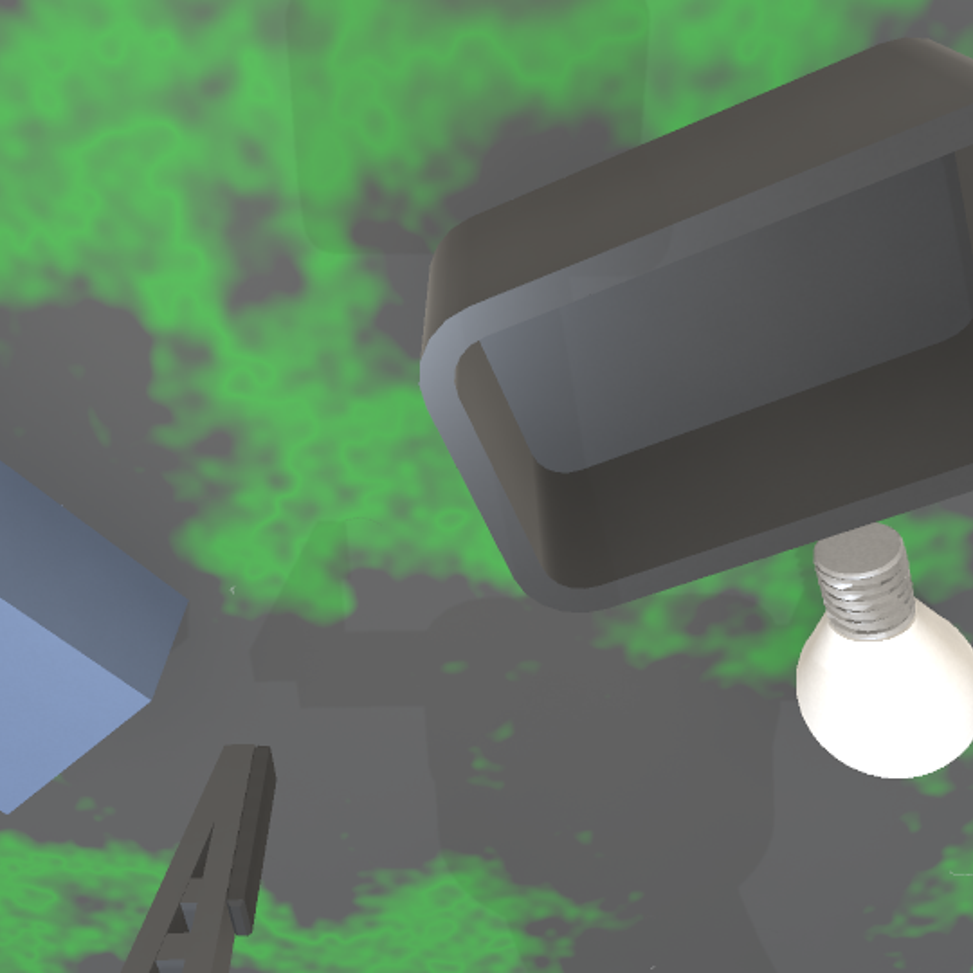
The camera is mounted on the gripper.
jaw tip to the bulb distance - 0.092 m
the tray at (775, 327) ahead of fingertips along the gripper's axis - 0.086 m
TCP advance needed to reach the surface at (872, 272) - 0.086 m
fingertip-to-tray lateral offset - Right: 0.034 m
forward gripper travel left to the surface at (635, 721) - 0.084 m
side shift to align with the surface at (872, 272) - Right: 0.050 m
